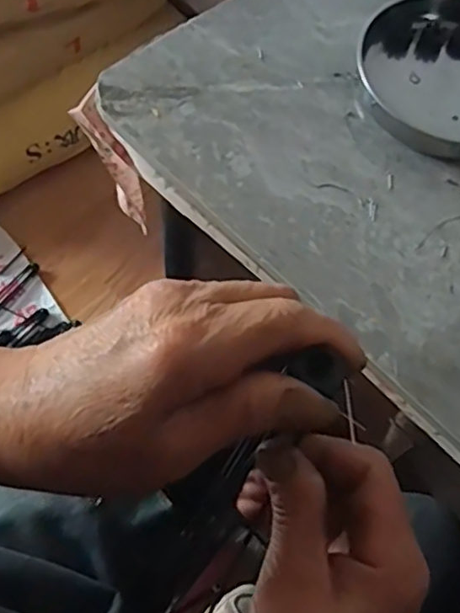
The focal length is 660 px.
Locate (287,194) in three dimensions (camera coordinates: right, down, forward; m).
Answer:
(0.039, -0.076, 0.436)

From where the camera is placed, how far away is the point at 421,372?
387mm

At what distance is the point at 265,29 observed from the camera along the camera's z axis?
1.650 feet

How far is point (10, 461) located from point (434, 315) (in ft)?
0.899

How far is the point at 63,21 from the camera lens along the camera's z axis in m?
1.149

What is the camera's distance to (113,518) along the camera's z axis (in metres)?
0.522

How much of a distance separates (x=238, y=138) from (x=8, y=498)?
32.6 cm

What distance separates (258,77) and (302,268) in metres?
0.164

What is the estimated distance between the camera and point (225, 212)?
0.428m

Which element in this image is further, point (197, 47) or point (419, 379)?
point (197, 47)

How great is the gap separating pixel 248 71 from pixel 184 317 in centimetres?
32.4

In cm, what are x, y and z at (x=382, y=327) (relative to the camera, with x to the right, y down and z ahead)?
(9.3, 1.3, 39.8)

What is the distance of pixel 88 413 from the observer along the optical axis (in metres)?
0.215

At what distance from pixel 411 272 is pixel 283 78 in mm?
179

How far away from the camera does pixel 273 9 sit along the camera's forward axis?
0.513 m

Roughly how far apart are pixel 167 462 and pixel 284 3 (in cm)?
42.0

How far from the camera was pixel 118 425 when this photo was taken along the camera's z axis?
0.700 ft

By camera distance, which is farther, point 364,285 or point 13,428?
point 364,285

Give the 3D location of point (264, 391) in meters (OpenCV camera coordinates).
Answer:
(0.012, 0.029, 0.227)

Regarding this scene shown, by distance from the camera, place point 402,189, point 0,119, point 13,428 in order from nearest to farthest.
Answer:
point 13,428, point 402,189, point 0,119

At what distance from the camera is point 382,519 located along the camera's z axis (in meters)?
0.249

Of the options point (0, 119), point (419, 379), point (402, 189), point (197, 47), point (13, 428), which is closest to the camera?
point (13, 428)

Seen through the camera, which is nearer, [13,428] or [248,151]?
[13,428]
